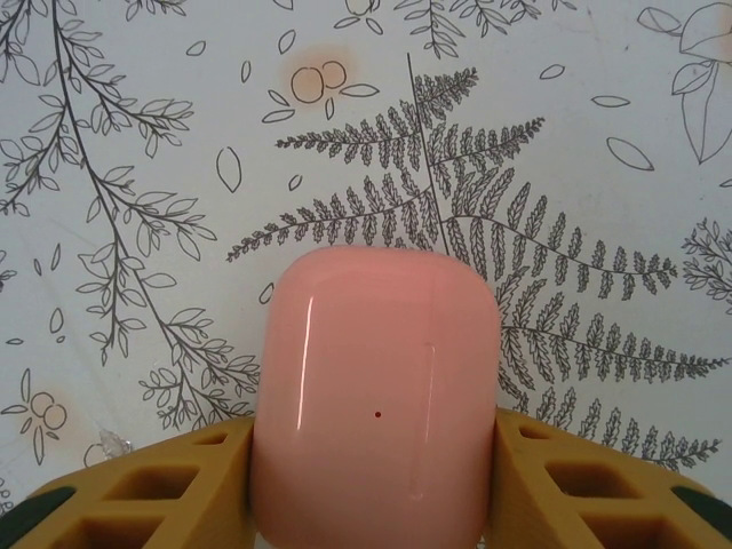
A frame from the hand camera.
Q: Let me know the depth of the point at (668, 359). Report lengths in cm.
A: Estimated at 9.9 cm.
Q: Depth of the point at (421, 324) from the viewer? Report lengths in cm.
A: Estimated at 8.1 cm.
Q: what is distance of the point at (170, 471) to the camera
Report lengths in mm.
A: 72 mm, roughly.
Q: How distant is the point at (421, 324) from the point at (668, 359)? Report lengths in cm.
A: Roughly 6.1 cm.
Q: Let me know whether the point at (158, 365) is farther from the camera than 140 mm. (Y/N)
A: N
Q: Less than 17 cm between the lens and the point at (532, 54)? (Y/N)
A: Y
